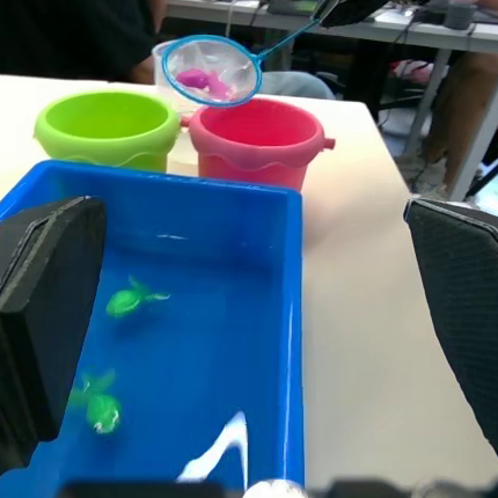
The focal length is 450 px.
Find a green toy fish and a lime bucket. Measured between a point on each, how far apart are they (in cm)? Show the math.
Green toy fish: pixel (103, 407), depth ≈ 23.4 cm
Lime bucket: pixel (118, 129), depth ≈ 43.9 cm
Difference across the image ≈ 19.7 cm
Depth difference = 43.9 - 23.4 = 20.5 cm
Distance = sqrt(difference across the image^2 + depth difference^2) = sqrt(19.7^2 + 20.5^2) = 28.4 cm
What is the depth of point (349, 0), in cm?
32.1
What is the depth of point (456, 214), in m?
0.08
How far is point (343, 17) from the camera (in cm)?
33.5
